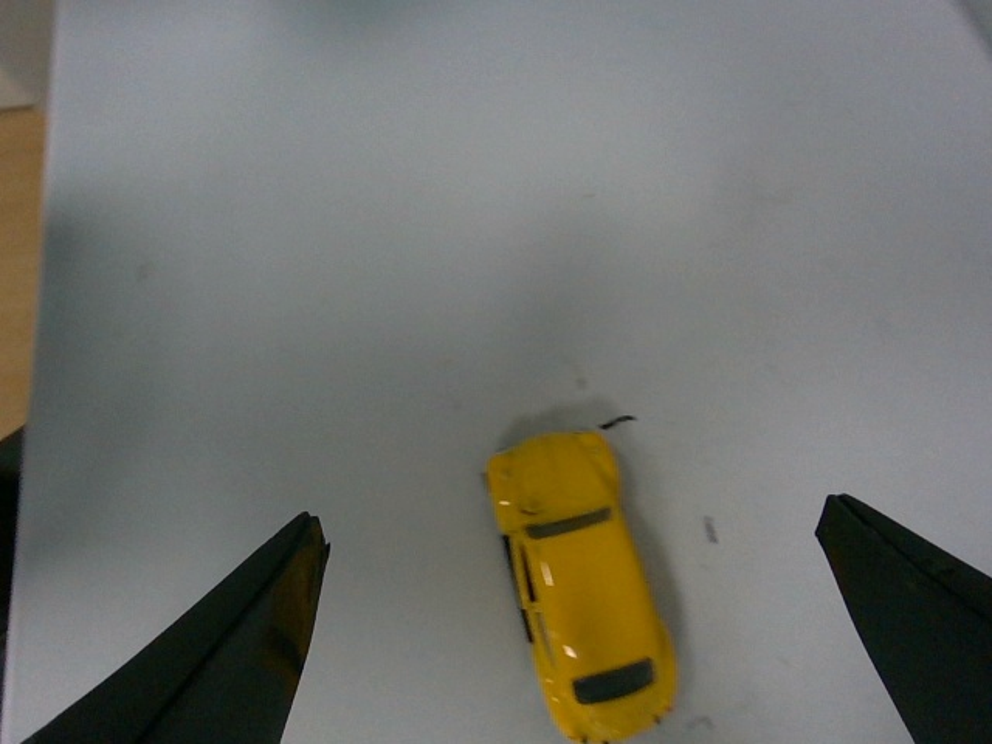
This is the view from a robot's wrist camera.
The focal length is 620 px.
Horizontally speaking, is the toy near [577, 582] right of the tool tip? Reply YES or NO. YES.
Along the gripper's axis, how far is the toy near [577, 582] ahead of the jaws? About 5.9 cm.
